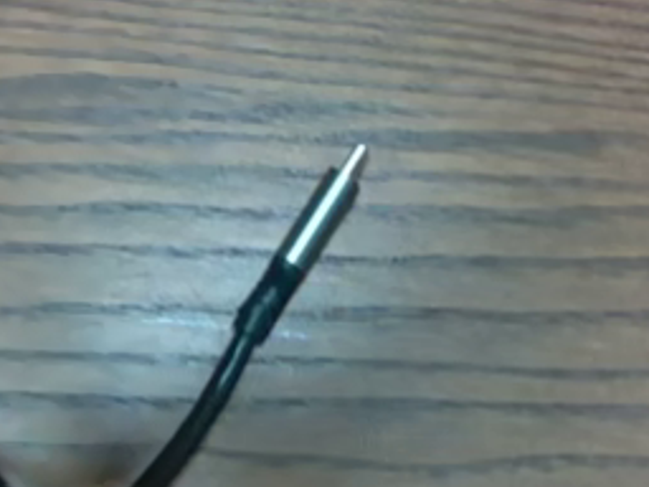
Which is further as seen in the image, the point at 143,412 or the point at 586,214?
the point at 586,214

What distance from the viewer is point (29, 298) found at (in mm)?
159

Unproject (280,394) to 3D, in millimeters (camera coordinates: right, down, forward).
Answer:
(-9, 30, 161)

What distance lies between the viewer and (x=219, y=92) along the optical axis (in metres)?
0.173

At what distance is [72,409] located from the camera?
0.511ft

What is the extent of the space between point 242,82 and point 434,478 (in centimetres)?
9.0

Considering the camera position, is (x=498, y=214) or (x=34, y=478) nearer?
(x=34, y=478)

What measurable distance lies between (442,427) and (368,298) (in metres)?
0.029

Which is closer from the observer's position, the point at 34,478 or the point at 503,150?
the point at 34,478

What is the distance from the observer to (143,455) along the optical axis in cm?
15.6

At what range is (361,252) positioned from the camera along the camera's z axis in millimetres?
170

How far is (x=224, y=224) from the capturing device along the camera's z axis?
0.167m

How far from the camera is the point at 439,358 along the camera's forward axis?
0.167 meters

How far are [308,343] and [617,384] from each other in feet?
0.208

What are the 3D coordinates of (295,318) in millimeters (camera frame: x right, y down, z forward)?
(-6, 15, 165)

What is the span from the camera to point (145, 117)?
17.0cm

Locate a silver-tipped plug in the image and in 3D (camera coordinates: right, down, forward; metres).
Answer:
(325, 204), at (0.000, -0.008, 0.171)
